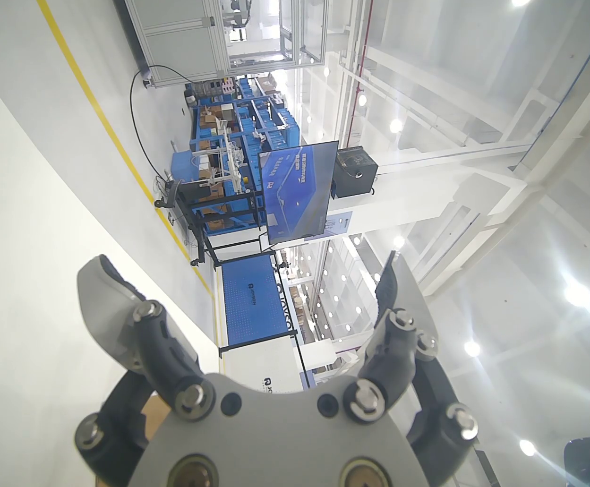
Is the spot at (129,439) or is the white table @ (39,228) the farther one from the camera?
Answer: The white table @ (39,228) lies farther out.
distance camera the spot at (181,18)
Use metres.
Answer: 2.125 metres, roughly.
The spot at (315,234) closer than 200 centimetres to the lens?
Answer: no
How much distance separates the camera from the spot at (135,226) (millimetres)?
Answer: The camera is 1622 millimetres from the spot at (135,226).
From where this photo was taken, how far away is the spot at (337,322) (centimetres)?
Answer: Depth: 669.2 centimetres.
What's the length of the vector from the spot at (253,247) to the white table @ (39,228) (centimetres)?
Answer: It's about 374.4 centimetres.
